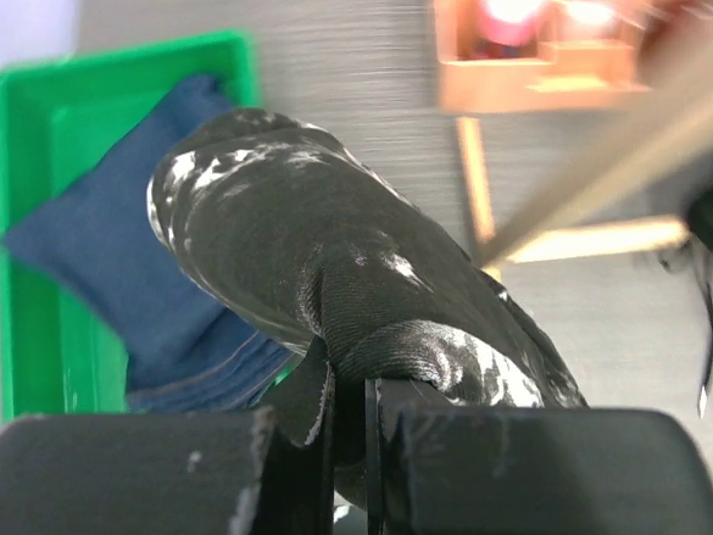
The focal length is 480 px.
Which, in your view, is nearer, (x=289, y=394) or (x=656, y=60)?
(x=289, y=394)

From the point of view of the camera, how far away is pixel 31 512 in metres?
0.03

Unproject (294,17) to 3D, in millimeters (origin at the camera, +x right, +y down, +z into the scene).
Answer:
(-67, -271, 520)

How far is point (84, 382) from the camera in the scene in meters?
0.47

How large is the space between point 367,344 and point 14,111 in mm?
521

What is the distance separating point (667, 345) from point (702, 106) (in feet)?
1.23

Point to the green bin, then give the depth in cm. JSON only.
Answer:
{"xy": [24, 111], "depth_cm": 48.0}

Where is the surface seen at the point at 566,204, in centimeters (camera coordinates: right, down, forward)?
(10.1, -3.0, 22.7)

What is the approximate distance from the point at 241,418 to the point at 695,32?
487mm

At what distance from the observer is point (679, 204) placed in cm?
45.5

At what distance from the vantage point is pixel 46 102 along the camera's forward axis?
19.71 inches

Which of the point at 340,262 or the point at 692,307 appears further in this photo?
the point at 692,307

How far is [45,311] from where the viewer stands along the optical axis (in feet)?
1.50

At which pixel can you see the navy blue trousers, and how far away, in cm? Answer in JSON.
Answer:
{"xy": [105, 269], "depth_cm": 40.3}

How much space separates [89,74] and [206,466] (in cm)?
55.1

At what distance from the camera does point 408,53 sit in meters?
0.50

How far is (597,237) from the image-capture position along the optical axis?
42.1cm

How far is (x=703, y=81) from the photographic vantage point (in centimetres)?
13.3

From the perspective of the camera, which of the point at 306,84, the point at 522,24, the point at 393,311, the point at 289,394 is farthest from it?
the point at 306,84
